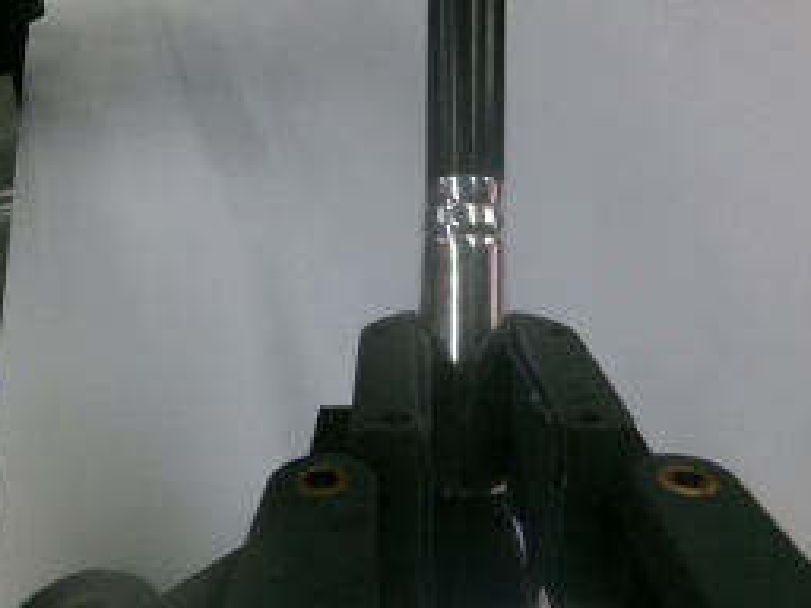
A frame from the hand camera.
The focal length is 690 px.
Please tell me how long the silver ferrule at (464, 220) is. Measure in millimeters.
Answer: 23 millimeters
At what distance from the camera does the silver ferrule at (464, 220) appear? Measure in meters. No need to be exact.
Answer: 0.09 meters
